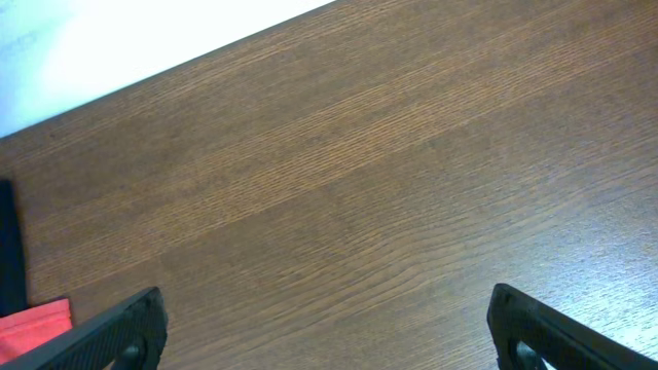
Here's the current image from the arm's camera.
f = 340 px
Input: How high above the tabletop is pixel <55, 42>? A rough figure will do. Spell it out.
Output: five centimetres
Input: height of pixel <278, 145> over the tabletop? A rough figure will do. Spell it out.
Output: zero centimetres
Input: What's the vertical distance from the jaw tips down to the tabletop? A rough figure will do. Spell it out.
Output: eighteen centimetres
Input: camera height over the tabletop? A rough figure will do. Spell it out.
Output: twenty-eight centimetres
